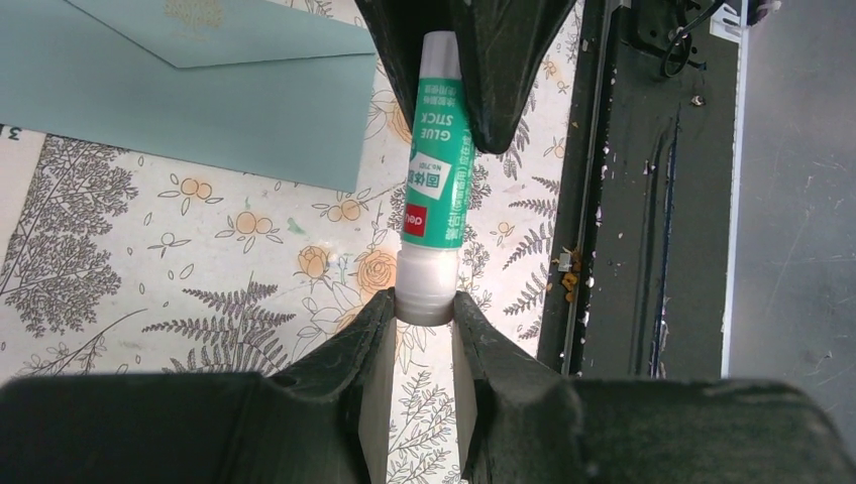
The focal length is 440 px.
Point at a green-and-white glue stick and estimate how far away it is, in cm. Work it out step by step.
Pixel: (441, 148)
Opposite edges: (408, 175), (469, 182)
Apparent span = sqrt((469 - 408)^2 + (182 - 175)^2) = 61 px
Physical span: about 1.8 cm
Distance from the camera = focal length * physical span / apparent span = 440 * 1.8 / 61 = 13.0 cm
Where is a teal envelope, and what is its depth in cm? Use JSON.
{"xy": [218, 83], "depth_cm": 25.4}
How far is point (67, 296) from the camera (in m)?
0.222
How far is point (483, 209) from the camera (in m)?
0.291
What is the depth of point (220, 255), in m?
0.244
